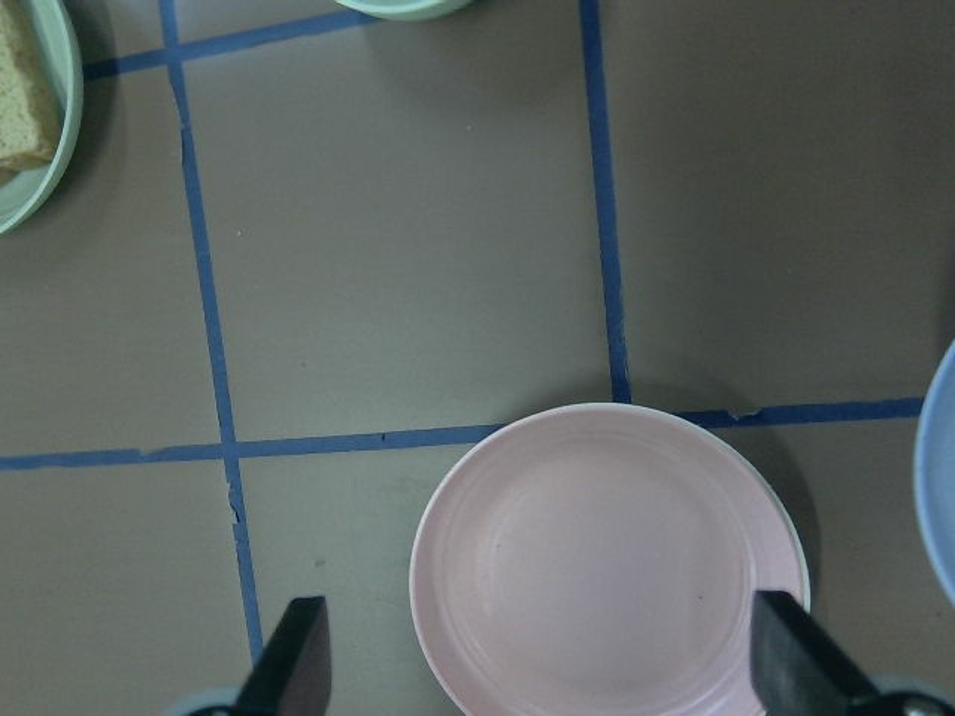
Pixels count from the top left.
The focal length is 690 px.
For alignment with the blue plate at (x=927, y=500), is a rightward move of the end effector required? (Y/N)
Y
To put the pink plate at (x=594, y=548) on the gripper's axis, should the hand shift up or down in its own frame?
down
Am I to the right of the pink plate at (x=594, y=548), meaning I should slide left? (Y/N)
N
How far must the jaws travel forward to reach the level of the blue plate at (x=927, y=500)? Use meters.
0.166 meters
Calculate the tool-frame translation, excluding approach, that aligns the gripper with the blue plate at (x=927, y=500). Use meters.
0.197 meters right, 0.027 meters down
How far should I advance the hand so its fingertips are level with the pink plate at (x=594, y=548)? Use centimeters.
22.4 centimeters
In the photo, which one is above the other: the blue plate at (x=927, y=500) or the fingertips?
the blue plate at (x=927, y=500)
